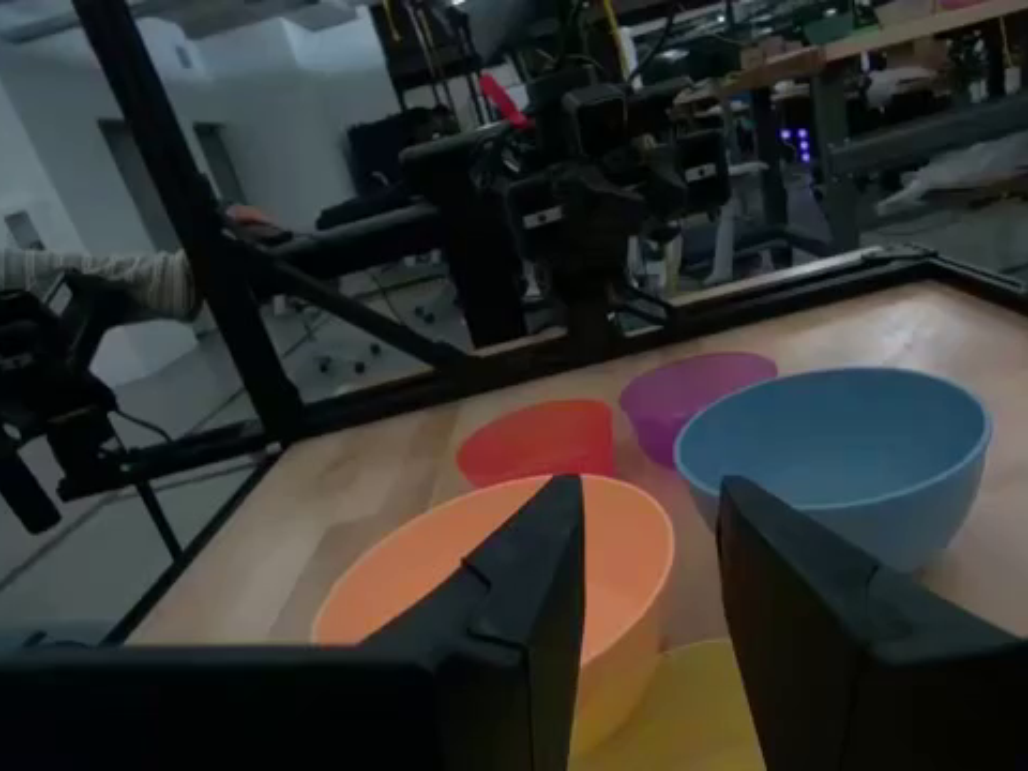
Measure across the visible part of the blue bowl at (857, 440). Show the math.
Real span: about 14.9 cm
Edges: (692, 420), (977, 487)
Apparent span = sqrt((977 - 692)^2 + (487 - 420)^2) = 293 px
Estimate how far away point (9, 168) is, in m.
4.269
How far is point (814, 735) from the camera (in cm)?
6.7
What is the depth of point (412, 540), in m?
0.368
